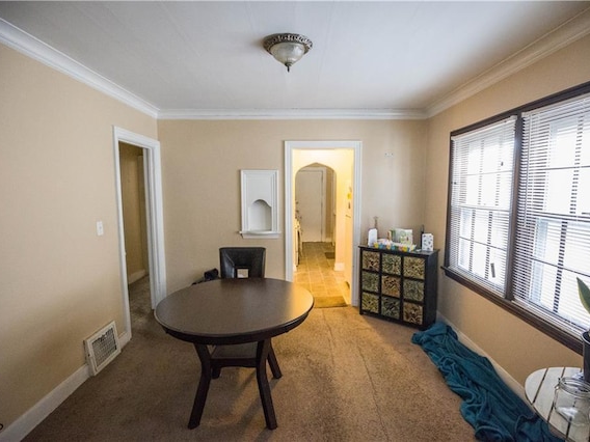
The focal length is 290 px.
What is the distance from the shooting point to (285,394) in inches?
81.5

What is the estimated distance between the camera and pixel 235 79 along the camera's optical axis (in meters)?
2.43

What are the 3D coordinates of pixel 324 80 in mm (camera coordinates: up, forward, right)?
(1200, 2442, 255)

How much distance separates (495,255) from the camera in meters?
2.25

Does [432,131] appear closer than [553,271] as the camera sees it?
No

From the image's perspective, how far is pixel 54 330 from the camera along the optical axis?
198cm

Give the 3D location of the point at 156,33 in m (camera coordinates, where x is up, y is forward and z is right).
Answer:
(1.11, 1.71, -0.82)

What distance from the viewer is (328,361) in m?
2.46

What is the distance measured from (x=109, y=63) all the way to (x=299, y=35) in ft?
4.76

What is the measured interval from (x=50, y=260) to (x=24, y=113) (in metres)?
0.93

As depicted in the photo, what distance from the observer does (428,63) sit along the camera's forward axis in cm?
211

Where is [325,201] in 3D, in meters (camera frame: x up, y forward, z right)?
(0.53, 7.88, 0.85)

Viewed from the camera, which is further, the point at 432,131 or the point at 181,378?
the point at 432,131

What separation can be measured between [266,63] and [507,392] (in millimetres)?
2884

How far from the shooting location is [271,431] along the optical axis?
5.77ft

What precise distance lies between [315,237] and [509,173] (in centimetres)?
602

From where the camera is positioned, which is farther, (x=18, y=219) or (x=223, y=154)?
(x=223, y=154)

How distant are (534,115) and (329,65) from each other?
142 centimetres

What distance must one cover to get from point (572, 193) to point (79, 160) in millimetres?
3282

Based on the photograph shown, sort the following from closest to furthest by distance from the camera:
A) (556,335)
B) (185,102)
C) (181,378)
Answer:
(556,335) < (181,378) < (185,102)

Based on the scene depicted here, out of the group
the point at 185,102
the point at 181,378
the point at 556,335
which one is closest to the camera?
the point at 556,335

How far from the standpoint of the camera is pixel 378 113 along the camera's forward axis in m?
3.35

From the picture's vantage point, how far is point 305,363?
244 cm
